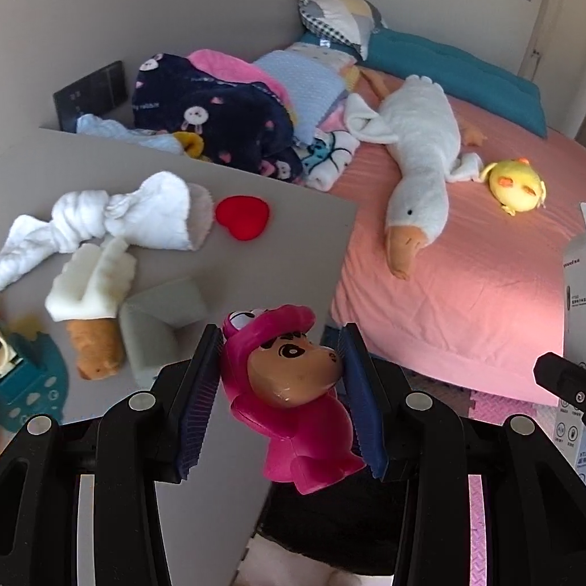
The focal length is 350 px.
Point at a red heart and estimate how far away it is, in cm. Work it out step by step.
Pixel: (242, 217)
Endpoints: (226, 197), (262, 232)
Size in pixels = √((262 - 226)² + (232 - 197)²) = 50 px
True size ≈ 4.5 cm
Depth = focal length · true size / size in pixels = 350 · 4.5 / 50 = 31.5 cm
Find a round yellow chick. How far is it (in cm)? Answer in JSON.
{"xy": [517, 187], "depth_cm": 84.9}
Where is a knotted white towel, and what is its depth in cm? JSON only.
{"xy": [93, 224], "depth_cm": 25.7}
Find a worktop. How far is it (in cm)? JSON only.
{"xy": [298, 258], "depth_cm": 29.8}
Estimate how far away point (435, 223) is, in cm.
68.1
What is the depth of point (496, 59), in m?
2.101
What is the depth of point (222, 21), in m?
0.830
